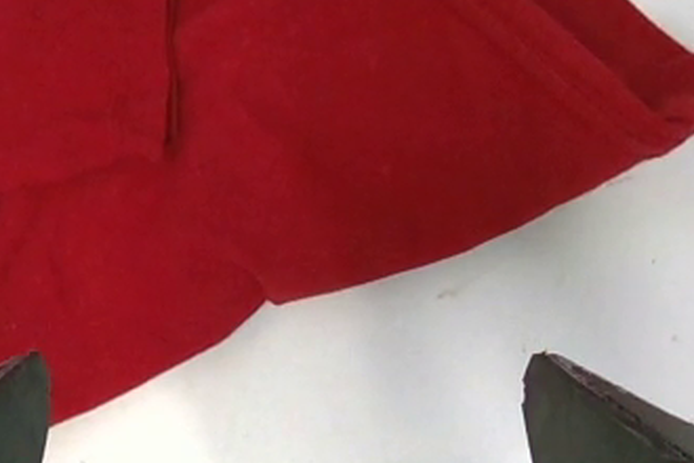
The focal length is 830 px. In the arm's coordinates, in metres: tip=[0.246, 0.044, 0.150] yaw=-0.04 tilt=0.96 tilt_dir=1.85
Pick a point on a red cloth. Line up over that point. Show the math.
Red cloth: at (78, 66)
Where the gripper would land: (457, 328)
Gap right in the image ≈ -0.143 m
Gap up in the image ≈ 0.100 m
Image right, in the arm's axes = (cos(yaw), sin(yaw)) = (cos(-0.04), sin(-0.04)) = (0.999, -0.040)
Image up, in the arm's axes = (-sin(yaw), cos(yaw)) = (0.040, 0.999)
Move = gap right × image right + gap up × image up = -0.143 × (0.999, -0.040) + 0.100 × (0.040, 0.999) = (-0.139, 0.106) m
Target = tip + move = (0.246, 0.044) + (-0.139, 0.106) = (0.107, 0.150) m
Distance to move = √((-0.139)² + 0.106²) = 0.175 m
Already lined up (within 0.02 m)? 0.175 ≥ 0.02, so no
